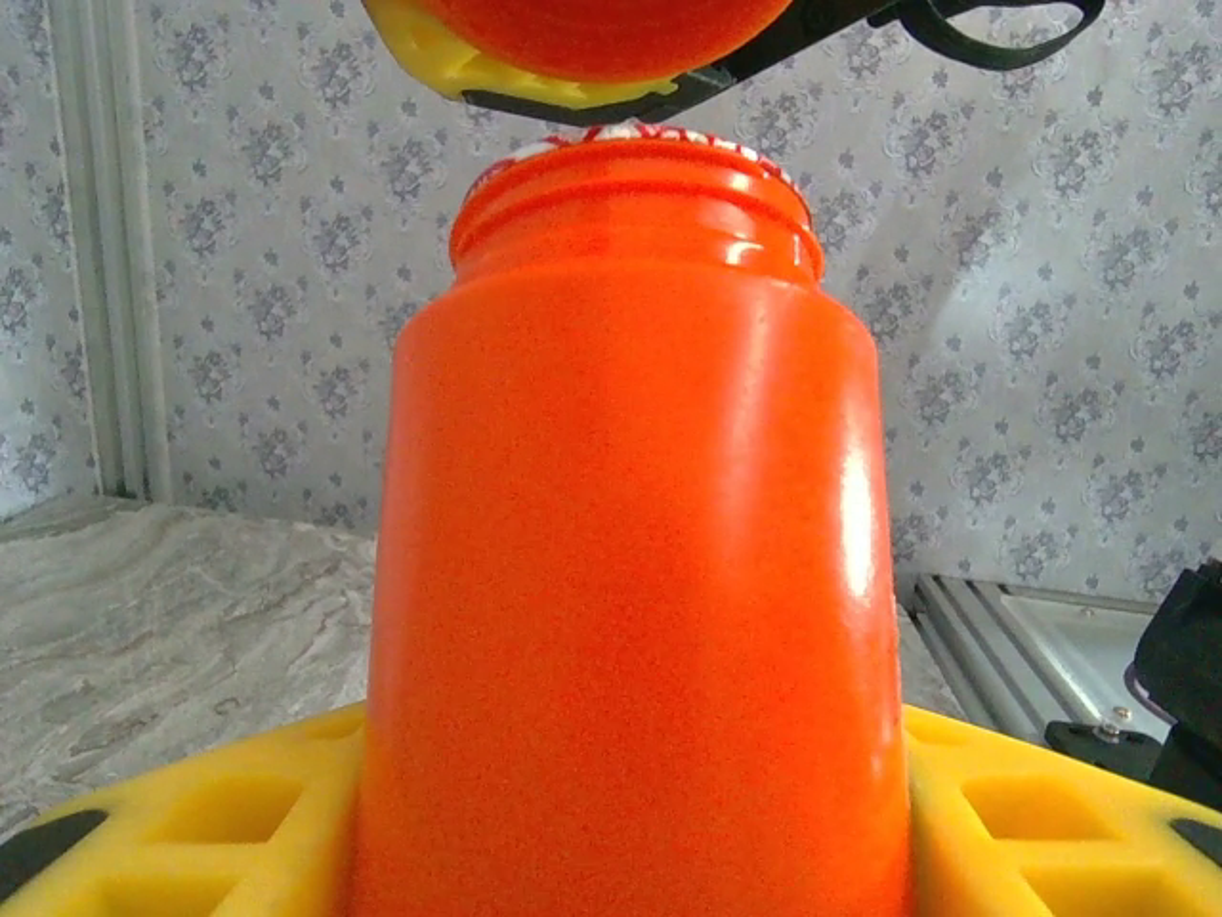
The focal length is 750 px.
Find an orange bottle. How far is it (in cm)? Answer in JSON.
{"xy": [634, 669], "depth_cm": 5.6}
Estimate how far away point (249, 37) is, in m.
0.582
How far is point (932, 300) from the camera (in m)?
0.609
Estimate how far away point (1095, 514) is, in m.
0.651
